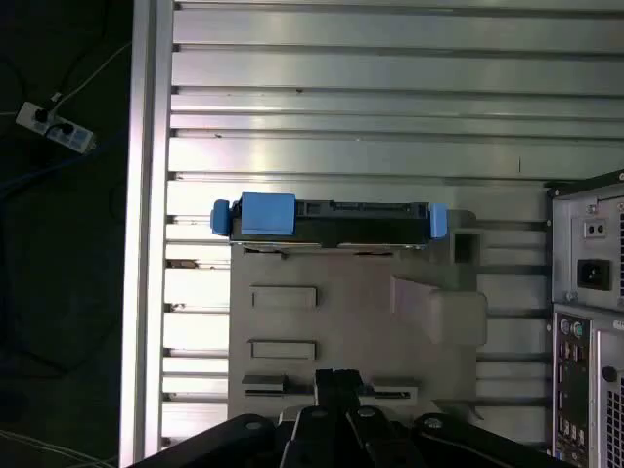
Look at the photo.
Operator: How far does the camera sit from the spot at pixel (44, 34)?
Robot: Roughly 1185 millimetres.
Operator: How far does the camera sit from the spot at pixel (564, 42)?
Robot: Roughly 356 millimetres.
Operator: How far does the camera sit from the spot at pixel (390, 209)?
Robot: Roughly 196 millimetres.
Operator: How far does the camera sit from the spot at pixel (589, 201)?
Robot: Roughly 316 millimetres.
